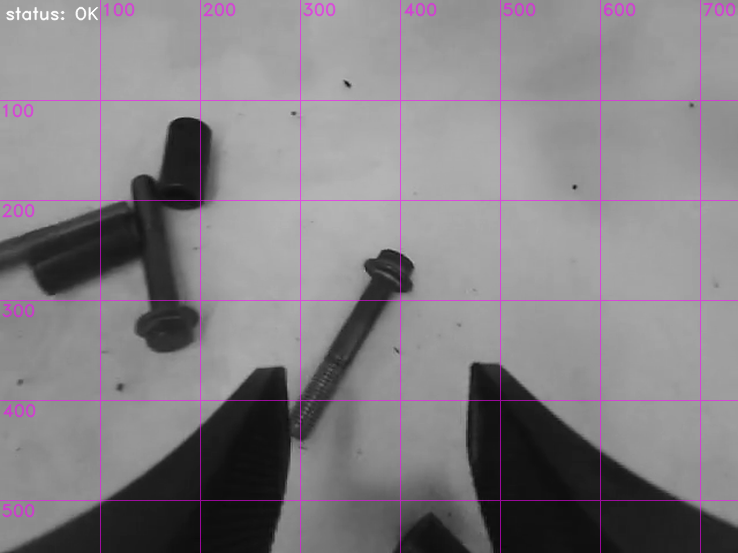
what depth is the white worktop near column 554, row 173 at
10.5 in.
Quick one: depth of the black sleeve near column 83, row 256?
8.2 in.
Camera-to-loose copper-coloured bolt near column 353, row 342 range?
8.3 in.
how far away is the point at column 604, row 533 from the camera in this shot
2.4 in.
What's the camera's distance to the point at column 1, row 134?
9.6 in.
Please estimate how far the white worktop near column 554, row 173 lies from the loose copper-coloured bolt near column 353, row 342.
5.1 in.
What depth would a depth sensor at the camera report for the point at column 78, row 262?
8.2 in.
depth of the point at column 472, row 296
9.0 in.
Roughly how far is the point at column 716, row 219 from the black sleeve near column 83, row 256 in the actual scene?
10.6 in.
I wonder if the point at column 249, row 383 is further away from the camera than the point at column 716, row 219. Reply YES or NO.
NO.
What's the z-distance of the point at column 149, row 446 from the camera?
7.5 in.
